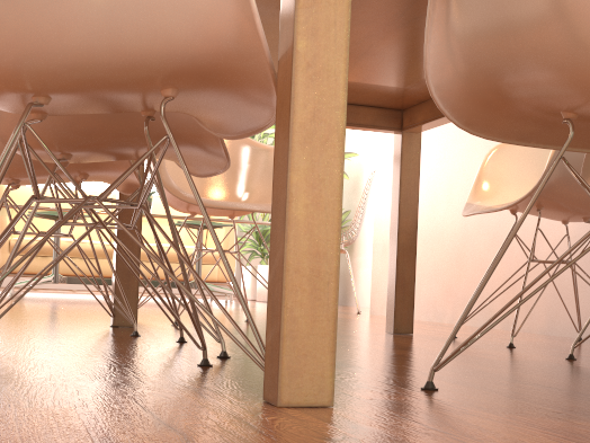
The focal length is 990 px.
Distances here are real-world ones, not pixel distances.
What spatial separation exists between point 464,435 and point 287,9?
606 mm

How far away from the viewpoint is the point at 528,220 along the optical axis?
411 centimetres

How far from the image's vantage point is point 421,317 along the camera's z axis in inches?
202

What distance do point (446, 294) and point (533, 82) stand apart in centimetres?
353

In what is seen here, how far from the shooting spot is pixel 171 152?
2.25 m

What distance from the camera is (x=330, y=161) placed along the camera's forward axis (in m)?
1.30

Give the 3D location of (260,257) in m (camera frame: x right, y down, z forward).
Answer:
(-0.30, 0.33, 8.94)

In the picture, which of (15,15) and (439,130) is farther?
(439,130)

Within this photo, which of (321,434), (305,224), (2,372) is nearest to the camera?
(321,434)

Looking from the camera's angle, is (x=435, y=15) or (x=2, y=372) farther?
(x=2, y=372)

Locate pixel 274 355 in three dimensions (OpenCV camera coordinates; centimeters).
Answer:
(-3, 17, 129)

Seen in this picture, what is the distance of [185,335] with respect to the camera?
285 cm

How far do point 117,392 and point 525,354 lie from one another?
1470 millimetres

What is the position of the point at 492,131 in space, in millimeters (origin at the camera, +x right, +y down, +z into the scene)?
(322, -147, 1604)

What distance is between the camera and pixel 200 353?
2167 mm

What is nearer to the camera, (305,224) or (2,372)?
(305,224)

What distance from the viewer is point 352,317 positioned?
5205 millimetres

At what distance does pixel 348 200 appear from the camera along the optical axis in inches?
339

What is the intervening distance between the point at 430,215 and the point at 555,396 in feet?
11.9

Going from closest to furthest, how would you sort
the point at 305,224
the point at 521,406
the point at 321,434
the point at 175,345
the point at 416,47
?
the point at 321,434 < the point at 305,224 < the point at 521,406 < the point at 175,345 < the point at 416,47

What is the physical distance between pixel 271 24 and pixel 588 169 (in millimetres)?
877

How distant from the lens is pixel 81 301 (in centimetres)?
615

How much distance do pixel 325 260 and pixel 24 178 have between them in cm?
170
